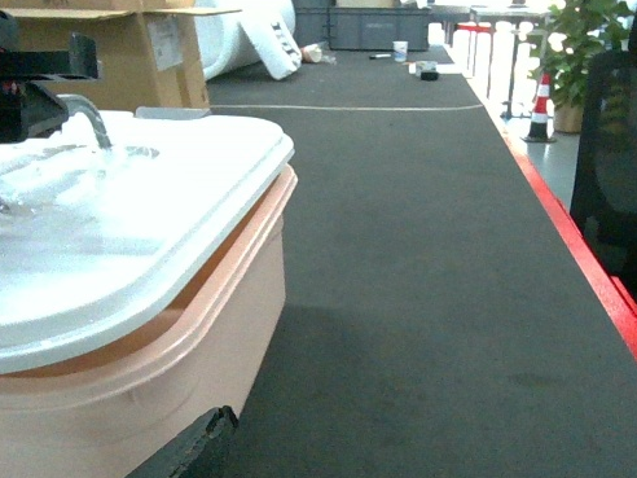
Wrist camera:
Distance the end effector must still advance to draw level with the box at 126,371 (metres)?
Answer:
About 0.097 m
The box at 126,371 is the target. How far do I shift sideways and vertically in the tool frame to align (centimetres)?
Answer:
12.2 cm left / 6.3 cm down
